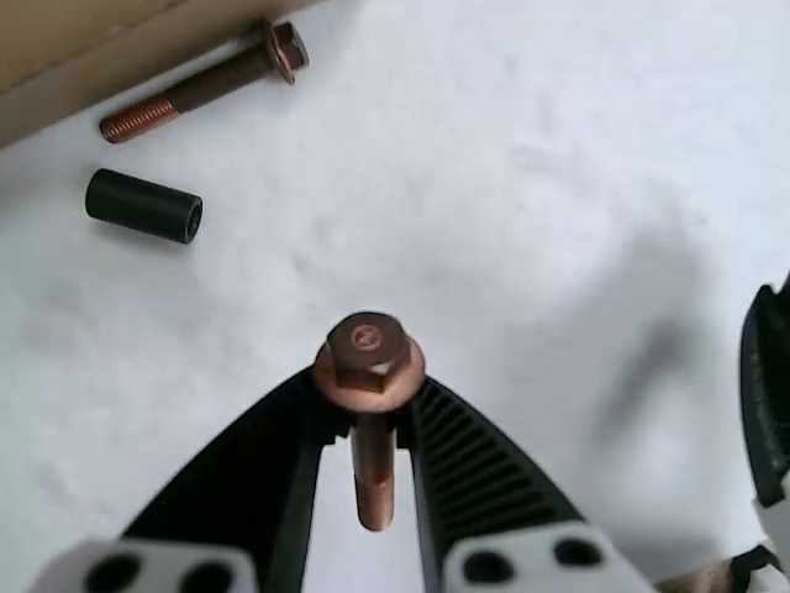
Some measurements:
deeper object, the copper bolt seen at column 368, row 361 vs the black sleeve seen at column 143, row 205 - the black sleeve
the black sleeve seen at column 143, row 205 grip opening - 1.8 cm
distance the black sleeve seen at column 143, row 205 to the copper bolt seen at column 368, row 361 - 12.3 cm
